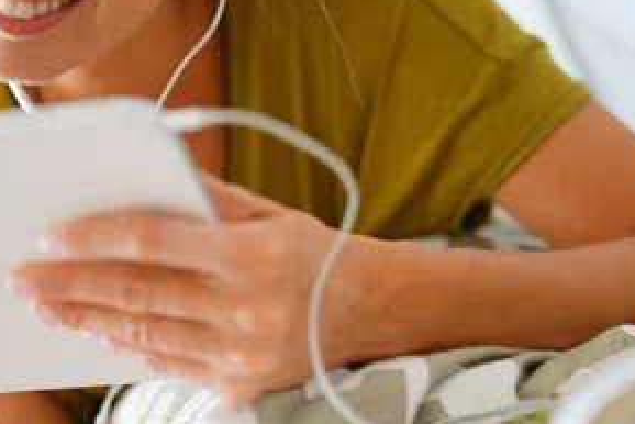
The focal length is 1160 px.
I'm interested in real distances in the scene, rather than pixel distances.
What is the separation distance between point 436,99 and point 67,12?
274 millimetres

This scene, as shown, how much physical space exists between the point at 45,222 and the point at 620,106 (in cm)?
82

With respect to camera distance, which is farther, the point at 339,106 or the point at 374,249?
the point at 339,106

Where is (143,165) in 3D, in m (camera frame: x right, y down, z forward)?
(-0.07, -0.02, 0.48)

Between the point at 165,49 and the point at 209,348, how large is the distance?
400 millimetres

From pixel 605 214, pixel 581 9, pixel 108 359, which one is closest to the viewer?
pixel 108 359

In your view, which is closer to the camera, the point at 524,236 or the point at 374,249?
the point at 374,249

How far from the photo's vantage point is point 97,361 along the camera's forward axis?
61 centimetres

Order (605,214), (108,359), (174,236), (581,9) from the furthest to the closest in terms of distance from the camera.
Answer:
(581,9), (605,214), (108,359), (174,236)

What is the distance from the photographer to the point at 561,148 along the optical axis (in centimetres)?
82

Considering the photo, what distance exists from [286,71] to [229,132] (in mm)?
64

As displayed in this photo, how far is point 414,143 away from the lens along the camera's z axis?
859 mm

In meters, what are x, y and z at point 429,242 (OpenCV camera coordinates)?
(0.08, 0.02, 0.84)

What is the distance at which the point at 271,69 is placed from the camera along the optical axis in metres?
0.89

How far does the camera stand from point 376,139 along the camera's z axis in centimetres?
87

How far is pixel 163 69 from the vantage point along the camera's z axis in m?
0.91

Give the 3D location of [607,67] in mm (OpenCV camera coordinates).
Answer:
(287, -146, 1191)

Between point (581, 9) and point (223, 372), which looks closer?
point (223, 372)

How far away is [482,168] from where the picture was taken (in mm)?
838

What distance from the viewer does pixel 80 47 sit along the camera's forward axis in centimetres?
76

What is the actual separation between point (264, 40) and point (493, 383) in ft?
1.31

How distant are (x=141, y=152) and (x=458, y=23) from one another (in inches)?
17.2

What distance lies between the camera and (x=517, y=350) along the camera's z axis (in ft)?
2.10
